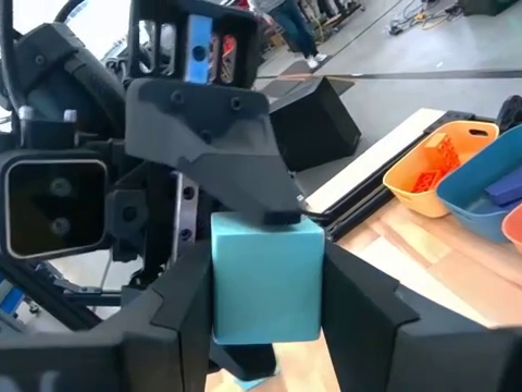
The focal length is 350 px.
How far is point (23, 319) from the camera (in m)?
3.69
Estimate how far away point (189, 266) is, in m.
0.08
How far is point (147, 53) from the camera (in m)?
0.15
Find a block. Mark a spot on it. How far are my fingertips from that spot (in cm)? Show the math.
Where the fingertips would meet: pixel (267, 253), depth ≈ 10.9 cm
Block: pixel (268, 257), depth ≈ 9.1 cm
Ahead = object depth - fingertip depth = 9.1 - 10.9 = -1.8 cm
Right of the fingertips ≈ -0.2 cm
Down from the fingertips ≈ -0.2 cm
Distance = sqrt(ahead^2 + right^2 + down^2) = sqrt((-1.8)^2 + (-0.2)^2 + (-0.2)^2) = 1.8 cm
